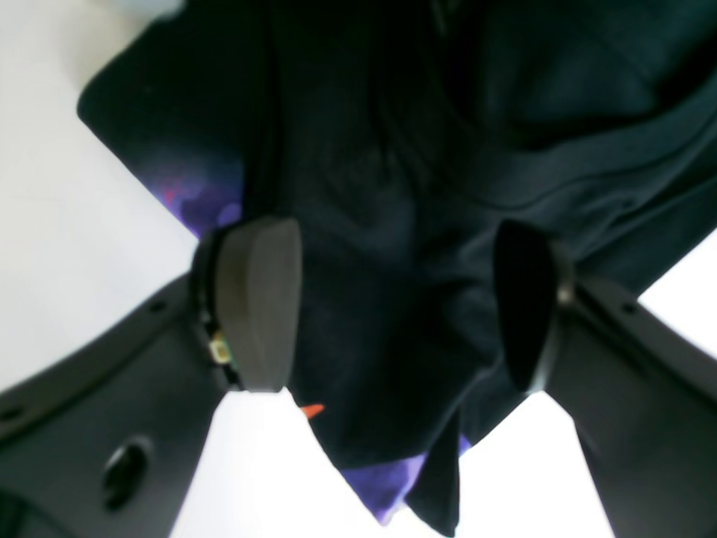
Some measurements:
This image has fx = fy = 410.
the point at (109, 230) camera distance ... 21.0 cm
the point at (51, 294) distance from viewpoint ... 21.2 cm
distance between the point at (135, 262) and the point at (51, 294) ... 4.4 cm
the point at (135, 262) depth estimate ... 21.0 cm
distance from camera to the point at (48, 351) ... 21.4 cm
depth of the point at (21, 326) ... 21.4 cm
